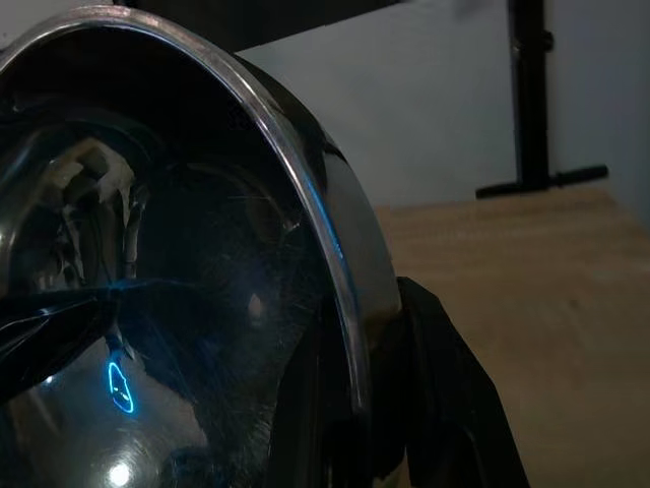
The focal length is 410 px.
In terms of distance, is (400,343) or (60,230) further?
(60,230)

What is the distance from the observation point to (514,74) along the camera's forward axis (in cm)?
85.7

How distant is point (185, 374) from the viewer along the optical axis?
14.3 cm

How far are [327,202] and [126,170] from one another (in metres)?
0.11

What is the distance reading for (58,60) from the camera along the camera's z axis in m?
0.10

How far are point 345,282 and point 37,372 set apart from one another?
134 mm

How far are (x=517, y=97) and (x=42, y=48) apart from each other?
3.061ft

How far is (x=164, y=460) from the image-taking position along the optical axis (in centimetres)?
14.6

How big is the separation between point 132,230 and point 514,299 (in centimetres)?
28.2

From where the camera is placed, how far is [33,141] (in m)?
0.14

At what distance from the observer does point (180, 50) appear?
7.9cm

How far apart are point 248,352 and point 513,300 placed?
0.845ft

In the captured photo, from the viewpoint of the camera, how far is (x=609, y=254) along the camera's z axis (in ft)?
1.12

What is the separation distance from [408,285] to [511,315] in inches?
9.84

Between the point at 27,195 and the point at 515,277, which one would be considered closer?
the point at 27,195

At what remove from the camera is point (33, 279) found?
6.21 inches

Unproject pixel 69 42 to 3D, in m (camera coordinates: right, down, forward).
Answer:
(-0.059, -0.045, 0.094)

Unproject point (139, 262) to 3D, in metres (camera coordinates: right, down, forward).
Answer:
(-0.069, 0.009, 0.153)

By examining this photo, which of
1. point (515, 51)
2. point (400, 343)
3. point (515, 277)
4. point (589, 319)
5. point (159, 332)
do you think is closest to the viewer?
point (400, 343)

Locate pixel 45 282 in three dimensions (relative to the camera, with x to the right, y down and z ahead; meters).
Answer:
(-0.108, 0.016, 0.158)

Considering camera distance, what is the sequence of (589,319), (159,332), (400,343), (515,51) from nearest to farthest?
(400,343), (159,332), (589,319), (515,51)

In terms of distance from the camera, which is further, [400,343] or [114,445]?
[114,445]

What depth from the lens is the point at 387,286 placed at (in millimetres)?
79
